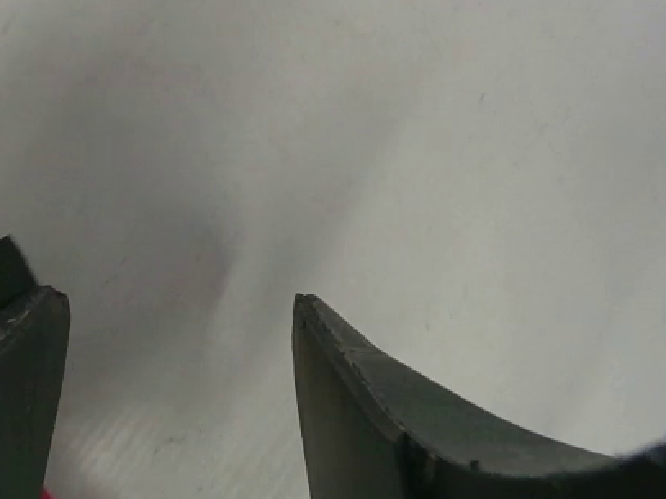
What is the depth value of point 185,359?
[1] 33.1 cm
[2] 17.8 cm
2

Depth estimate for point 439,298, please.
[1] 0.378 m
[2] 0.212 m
2

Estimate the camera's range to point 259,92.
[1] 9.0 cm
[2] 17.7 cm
2

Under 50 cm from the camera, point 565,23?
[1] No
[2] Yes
2

